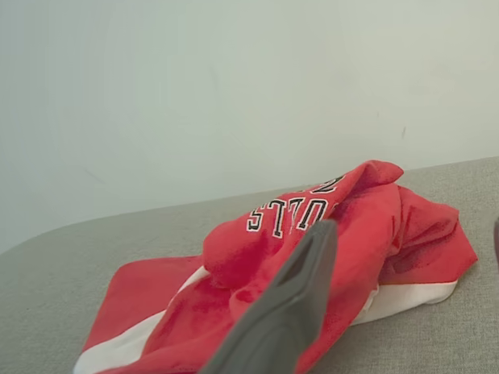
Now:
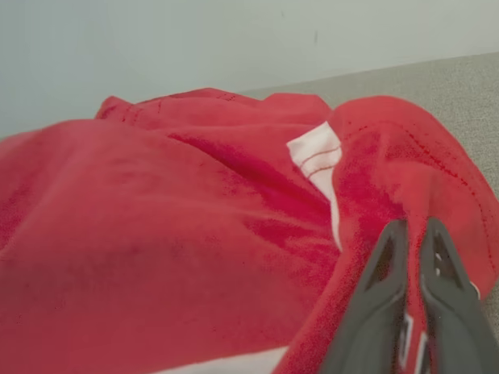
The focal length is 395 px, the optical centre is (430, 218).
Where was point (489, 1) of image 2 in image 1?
out of view
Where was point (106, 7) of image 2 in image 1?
[238, 110]
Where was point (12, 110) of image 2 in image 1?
[148, 188]
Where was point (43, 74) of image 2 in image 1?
[179, 160]
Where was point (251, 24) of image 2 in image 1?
[354, 123]
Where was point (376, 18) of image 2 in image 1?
[460, 117]
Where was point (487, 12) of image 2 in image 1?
out of view
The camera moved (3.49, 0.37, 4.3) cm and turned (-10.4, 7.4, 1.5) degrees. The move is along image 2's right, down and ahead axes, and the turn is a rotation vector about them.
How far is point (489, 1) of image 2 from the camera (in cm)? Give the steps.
Match in image 1: out of view, so can't triangulate
Depth by eye ≈ 50.1 cm
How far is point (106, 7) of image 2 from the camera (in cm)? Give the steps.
Match in image 1: (238, 110)
Lens distortion: too large to triangulate
Depth by eye ≈ 48.7 cm
